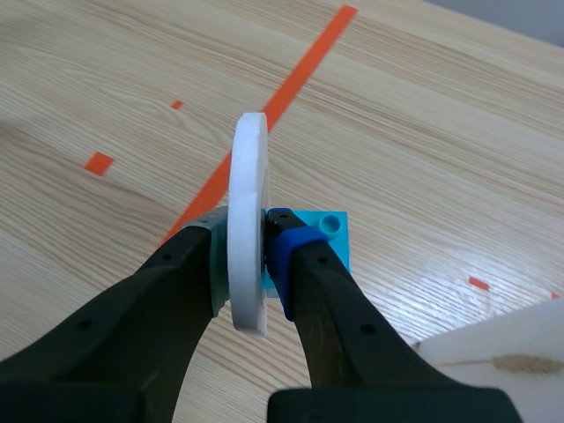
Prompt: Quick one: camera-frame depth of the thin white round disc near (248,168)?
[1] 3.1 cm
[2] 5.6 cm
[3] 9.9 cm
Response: 3

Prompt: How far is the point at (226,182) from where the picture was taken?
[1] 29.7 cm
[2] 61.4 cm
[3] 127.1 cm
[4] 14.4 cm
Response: 1

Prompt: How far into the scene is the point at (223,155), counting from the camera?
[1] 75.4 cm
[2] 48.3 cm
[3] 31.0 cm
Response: 3

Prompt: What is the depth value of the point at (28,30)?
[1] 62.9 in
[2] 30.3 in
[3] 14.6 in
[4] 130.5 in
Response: 3

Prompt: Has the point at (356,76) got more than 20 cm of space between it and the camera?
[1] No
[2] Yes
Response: 2

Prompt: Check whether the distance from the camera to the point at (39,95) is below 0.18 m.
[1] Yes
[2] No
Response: 2

